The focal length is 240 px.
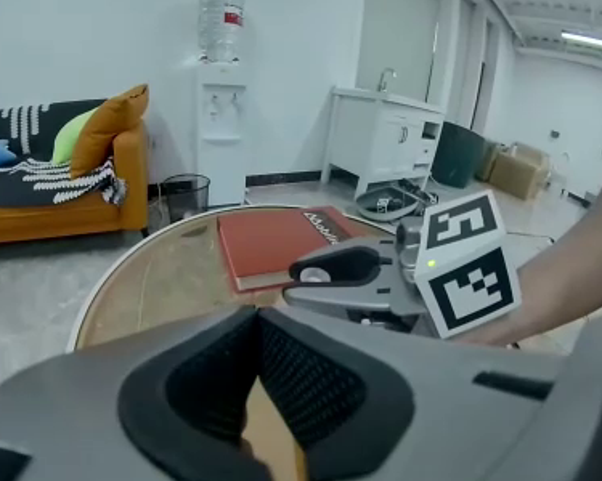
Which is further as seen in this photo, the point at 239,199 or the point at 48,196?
the point at 239,199

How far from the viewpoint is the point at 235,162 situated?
1.44 metres

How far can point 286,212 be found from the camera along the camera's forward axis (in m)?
0.48

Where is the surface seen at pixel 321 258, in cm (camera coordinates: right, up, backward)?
(2.3, -2.1, -27.3)

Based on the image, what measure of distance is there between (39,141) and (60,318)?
1067mm

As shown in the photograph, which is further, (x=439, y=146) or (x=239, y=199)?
(x=439, y=146)

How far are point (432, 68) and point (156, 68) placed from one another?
3.63m

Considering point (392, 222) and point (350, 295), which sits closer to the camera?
point (350, 295)

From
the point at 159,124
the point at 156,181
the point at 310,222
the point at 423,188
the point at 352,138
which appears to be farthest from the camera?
the point at 423,188

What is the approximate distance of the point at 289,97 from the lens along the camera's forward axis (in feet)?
5.59

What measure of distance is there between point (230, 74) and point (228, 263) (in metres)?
1.26

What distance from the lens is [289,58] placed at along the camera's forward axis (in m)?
1.52

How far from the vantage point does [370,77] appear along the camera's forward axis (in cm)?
220.0

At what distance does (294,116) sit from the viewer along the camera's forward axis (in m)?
1.83

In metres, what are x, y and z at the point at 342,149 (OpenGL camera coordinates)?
(0.374, 0.763, -1.973)

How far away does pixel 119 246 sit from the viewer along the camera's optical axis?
1.03m

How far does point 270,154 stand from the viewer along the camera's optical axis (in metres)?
1.90

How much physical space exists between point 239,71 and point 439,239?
1.40 meters

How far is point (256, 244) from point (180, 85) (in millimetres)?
1475

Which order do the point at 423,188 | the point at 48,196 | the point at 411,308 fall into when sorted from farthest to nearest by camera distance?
the point at 423,188 > the point at 48,196 > the point at 411,308

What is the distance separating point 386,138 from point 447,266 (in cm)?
184.5

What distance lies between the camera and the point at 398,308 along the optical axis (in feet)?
0.68

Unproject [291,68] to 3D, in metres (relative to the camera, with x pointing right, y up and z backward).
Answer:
(-0.034, 1.327, -1.572)
